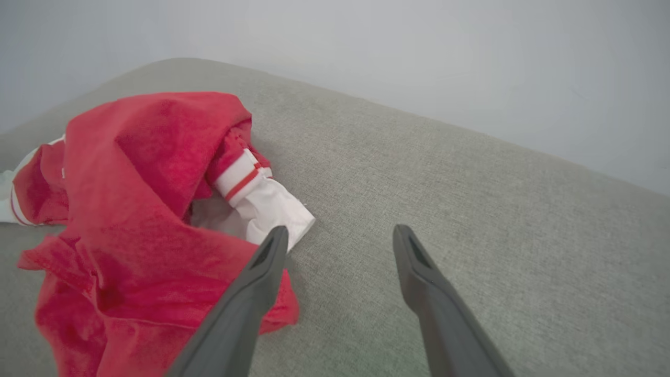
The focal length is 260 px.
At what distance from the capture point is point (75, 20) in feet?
2.135

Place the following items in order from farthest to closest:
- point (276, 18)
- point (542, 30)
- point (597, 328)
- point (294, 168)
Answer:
point (276, 18) → point (542, 30) → point (294, 168) → point (597, 328)

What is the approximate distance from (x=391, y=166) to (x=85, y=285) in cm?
23.4

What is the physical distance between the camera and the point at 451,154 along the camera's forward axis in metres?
0.269

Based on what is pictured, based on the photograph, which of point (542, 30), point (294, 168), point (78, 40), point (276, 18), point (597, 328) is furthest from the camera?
point (78, 40)

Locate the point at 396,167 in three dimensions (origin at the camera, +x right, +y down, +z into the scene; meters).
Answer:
(0.061, -0.019, 0.250)

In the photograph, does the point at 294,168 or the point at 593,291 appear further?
the point at 294,168

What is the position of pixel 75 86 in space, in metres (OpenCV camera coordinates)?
(-0.744, -0.292, 0.718)

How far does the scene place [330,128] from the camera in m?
0.303

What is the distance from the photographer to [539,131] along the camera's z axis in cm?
40.2

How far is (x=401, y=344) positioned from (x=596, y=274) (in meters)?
0.152

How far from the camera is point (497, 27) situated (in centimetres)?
34.7

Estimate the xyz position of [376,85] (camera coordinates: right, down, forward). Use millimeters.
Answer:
(82, -194, 495)

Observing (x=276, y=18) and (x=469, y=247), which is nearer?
(x=469, y=247)

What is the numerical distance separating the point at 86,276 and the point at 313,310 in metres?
0.128

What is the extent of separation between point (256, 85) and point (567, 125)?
473 mm

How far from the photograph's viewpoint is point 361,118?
0.323 meters

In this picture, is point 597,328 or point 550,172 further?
point 550,172

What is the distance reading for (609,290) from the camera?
168 millimetres

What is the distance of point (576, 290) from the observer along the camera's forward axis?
0.551ft

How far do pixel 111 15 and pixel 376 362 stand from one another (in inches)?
41.28

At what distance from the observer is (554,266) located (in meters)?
0.180

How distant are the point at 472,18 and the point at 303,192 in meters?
0.350
